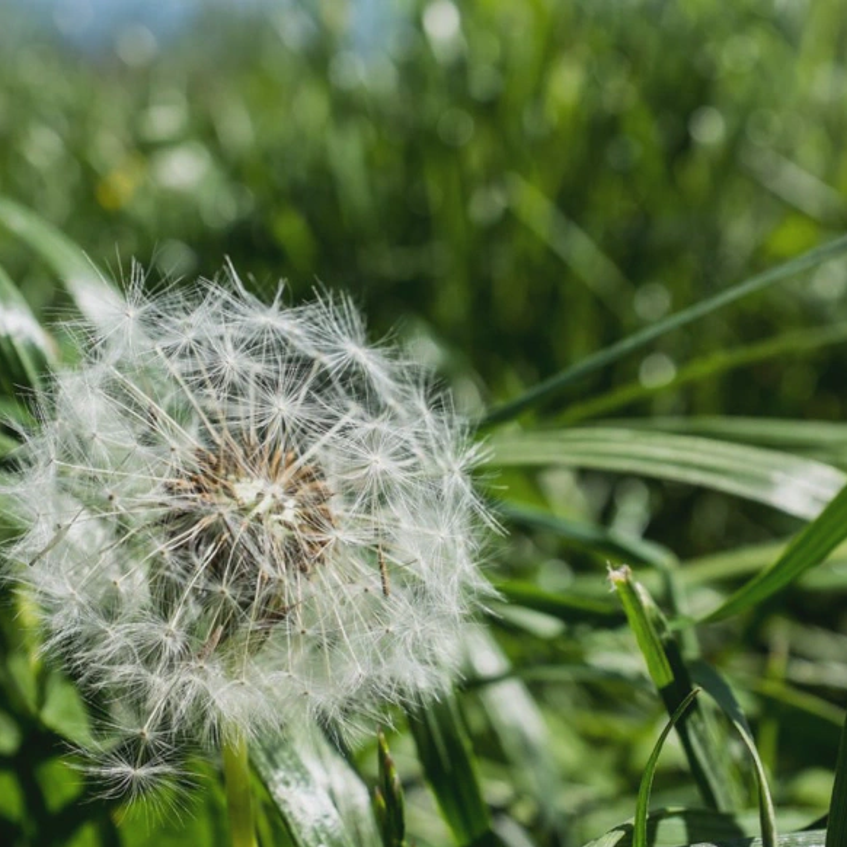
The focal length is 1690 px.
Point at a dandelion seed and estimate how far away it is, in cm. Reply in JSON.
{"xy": [243, 524], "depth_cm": 15.4}
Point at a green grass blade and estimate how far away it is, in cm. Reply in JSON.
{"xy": [677, 692], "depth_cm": 16.9}
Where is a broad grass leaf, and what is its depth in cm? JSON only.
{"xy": [454, 779], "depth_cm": 17.9}
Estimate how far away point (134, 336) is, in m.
0.176
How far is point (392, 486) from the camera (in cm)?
17.0
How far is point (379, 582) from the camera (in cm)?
16.4
